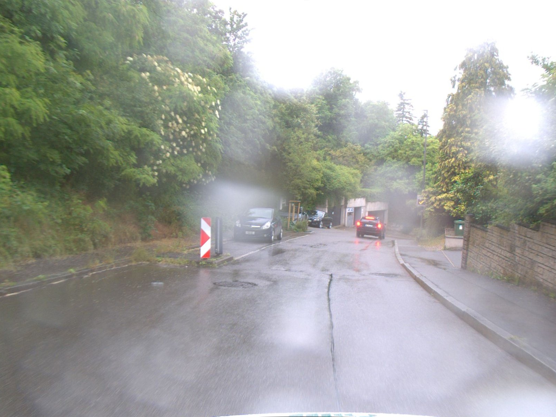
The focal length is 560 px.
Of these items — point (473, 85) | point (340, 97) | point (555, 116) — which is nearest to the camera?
point (555, 116)

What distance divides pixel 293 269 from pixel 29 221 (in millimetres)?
6209

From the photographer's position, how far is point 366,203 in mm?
65139

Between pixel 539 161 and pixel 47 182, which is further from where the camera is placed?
pixel 47 182

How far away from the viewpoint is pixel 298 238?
27788 millimetres

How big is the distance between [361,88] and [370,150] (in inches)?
375

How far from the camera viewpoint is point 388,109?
73145mm

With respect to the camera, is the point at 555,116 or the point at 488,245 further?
the point at 488,245

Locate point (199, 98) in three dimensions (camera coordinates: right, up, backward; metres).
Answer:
(-2.59, 3.45, -18.63)

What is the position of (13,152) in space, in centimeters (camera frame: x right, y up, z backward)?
(-603, 122, -1310)

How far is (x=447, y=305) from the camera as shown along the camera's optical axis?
375 inches

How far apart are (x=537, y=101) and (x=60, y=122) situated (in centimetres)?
1106

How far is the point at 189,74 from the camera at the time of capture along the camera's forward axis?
20296 millimetres

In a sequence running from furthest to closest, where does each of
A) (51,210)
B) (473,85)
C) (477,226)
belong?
(473,85)
(477,226)
(51,210)

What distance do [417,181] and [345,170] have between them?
39.9ft

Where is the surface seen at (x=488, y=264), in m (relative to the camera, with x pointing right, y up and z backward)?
(5.17, -1.31, -13.58)

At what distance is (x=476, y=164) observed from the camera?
14.5 metres

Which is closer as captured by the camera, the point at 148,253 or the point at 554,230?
the point at 554,230

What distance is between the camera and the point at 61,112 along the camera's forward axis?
13.4 meters

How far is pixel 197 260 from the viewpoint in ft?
47.6

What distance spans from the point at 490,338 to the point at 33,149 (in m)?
11.0

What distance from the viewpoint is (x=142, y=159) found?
719 inches

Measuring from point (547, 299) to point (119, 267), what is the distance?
9.09 metres
